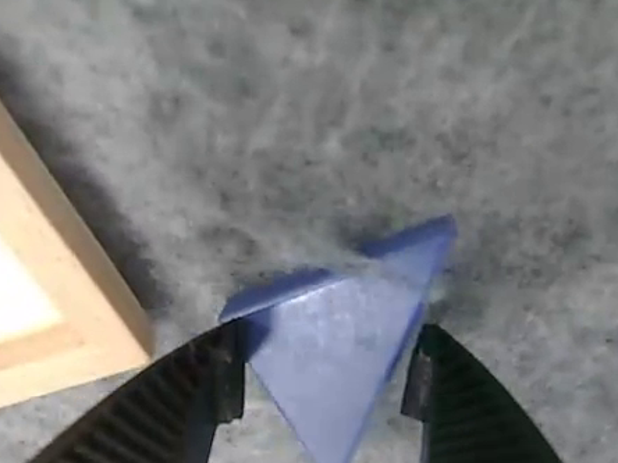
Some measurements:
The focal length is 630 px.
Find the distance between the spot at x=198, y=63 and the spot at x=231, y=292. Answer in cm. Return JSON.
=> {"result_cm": 4.5}
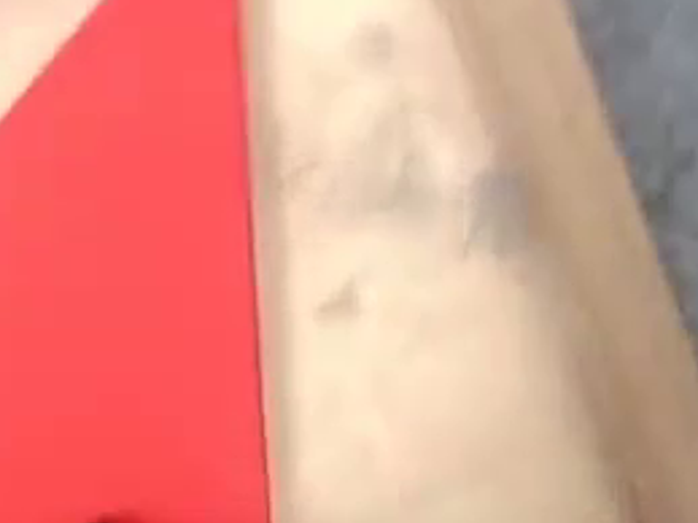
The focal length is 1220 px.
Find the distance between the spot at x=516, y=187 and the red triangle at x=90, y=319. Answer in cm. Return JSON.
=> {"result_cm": 4.6}
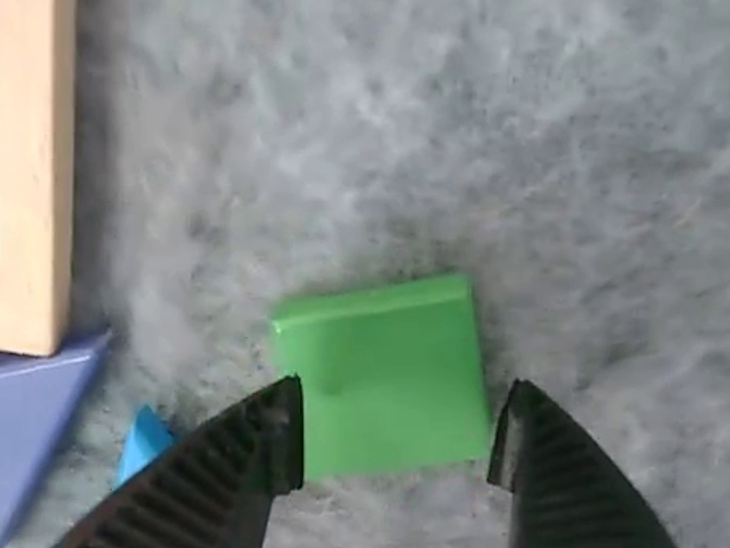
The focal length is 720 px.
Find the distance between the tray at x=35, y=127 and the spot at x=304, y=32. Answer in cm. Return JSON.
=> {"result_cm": 4.2}
